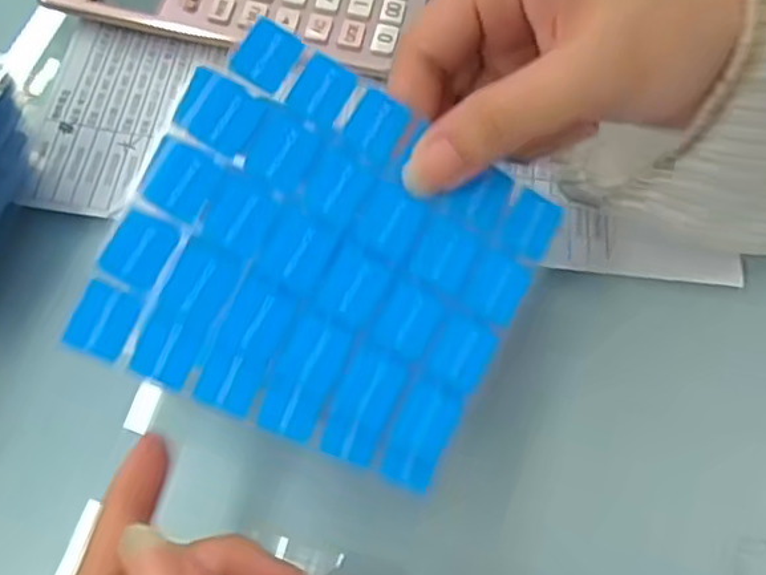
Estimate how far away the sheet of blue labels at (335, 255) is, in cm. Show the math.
Opposite edges: (141, 172), (494, 353)
Actual span ≈ 11.7 cm
Span in pixels = √((494 − 141)² + (353 − 172)²) = 397 px
Focal length ≈ 750 px
Depth = focal length × actual span / span in pixels = 750 × 11.7 / 397 = 22.1 cm
